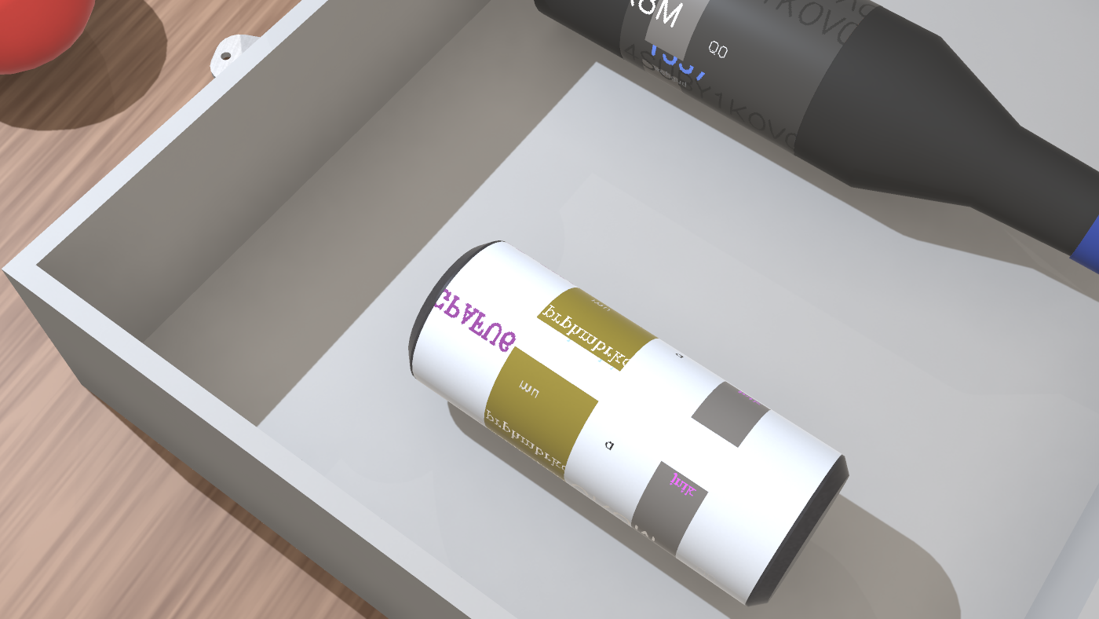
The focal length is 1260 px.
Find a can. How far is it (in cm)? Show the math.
Location: (626, 419)
Opposite edges: (431, 292), (809, 540)
Apparent size = sqrt((809 - 431)**2 + (540 - 292)**2) = 452 px
True size ~ 13.3 cm
Distance = focal length * true size / apparent size = 1260 * 13.3 / 452 = 37.1 cm
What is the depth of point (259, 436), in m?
0.339
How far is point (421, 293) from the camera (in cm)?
44.5
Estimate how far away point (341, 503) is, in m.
0.330
